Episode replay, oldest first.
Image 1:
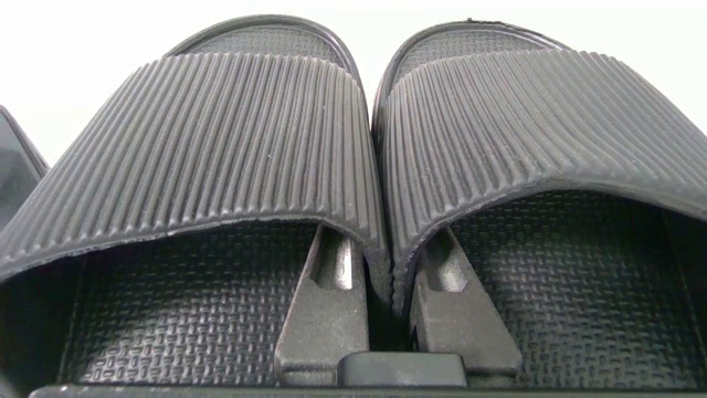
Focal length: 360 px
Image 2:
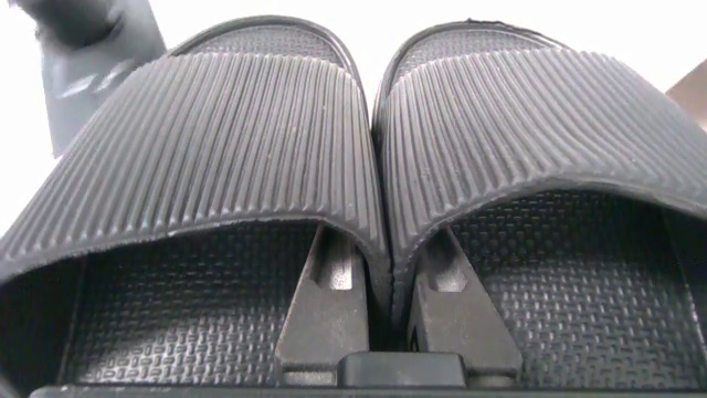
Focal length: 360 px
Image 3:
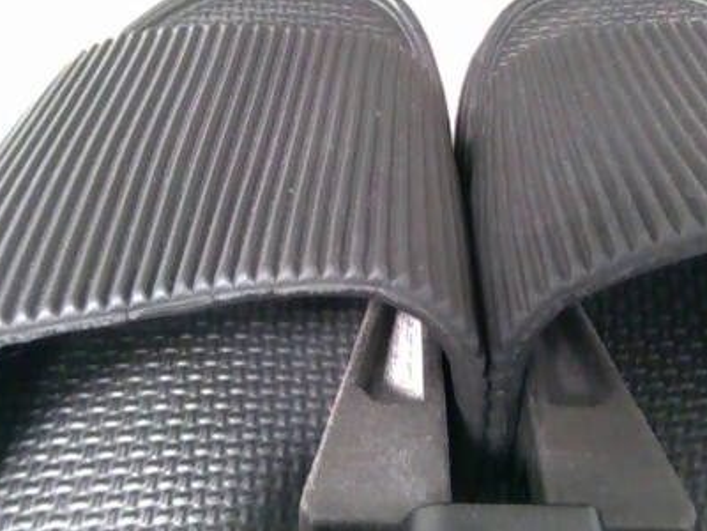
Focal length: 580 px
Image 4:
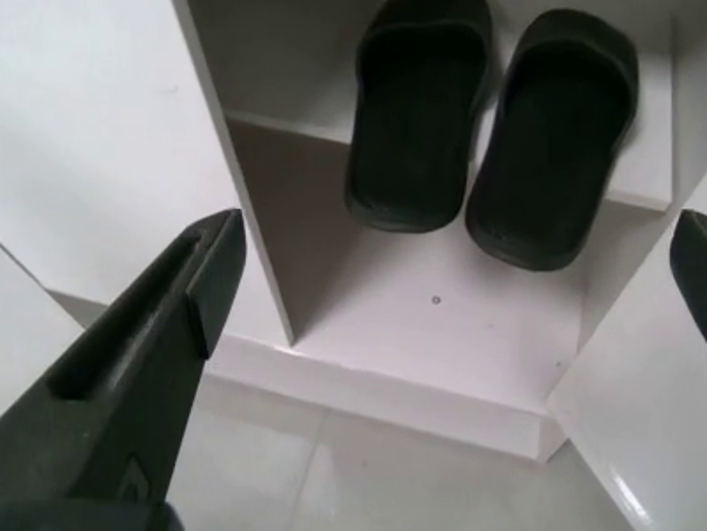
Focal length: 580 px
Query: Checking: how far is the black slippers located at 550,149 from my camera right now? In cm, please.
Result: 35.3
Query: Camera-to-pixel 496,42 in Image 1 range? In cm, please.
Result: 14.2
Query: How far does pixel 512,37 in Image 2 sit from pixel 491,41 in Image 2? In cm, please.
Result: 1.0
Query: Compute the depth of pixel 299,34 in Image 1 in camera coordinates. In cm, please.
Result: 13.8
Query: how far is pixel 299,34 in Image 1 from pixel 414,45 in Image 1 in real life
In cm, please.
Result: 4.5
